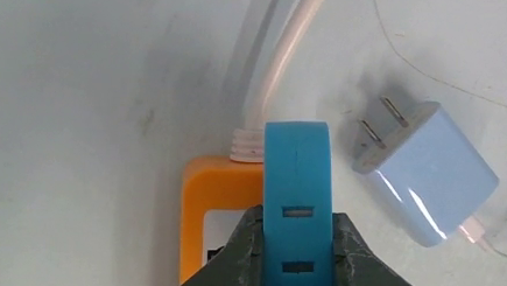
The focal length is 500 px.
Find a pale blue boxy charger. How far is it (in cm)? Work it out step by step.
Pixel: (424, 167)
Edge pixels: (382, 196), (460, 129)
Size in pixels = √((460 − 382)² + (196 − 129)²) = 103 px
Physical size ≈ 4.0 cm
Depth = focal length × physical size ÷ size in pixels = 500 × 4.0 ÷ 103 = 19.4 cm
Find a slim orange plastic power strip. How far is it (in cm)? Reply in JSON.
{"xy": [222, 182], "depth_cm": 16.2}
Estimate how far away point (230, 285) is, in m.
0.091
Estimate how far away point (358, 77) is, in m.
0.208
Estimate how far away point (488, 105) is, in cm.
22.4
